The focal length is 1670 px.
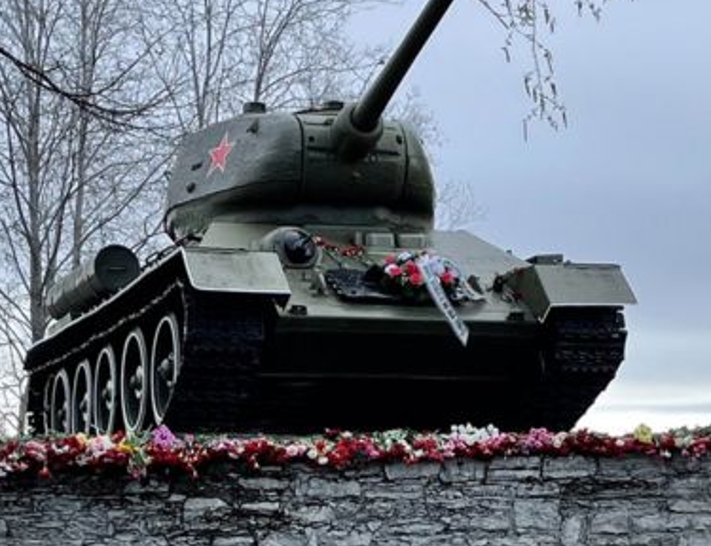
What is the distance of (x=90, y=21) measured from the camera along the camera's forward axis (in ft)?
66.6

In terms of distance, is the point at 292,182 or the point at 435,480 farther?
the point at 292,182

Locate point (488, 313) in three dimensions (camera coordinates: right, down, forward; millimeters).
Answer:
(937, 288, 11756)

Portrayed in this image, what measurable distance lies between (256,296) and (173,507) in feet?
7.93

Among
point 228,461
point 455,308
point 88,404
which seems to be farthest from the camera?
point 88,404

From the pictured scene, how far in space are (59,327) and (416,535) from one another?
6868mm

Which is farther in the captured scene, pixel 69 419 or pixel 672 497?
pixel 69 419

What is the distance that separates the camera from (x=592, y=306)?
1155 centimetres

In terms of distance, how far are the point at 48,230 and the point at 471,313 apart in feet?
32.0

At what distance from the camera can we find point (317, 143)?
506 inches

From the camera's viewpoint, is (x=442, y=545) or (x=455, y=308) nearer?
(x=442, y=545)

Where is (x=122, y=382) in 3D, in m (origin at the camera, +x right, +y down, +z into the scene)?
(-1.82, 0.85, 12.99)

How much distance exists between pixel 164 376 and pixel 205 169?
2.34m

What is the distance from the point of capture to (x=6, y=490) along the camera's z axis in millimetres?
8541

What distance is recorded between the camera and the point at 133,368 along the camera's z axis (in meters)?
12.8

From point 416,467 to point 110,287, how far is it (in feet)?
15.3

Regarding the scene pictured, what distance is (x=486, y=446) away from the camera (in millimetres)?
9214

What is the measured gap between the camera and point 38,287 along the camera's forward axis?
20.0 meters

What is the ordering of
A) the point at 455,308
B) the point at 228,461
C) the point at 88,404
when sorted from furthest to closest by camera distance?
the point at 88,404 → the point at 455,308 → the point at 228,461

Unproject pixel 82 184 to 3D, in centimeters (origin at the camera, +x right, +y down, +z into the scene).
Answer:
(-330, -107, 2017)

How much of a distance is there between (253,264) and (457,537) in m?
2.73

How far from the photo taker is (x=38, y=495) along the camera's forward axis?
338 inches

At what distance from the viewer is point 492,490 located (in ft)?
30.3
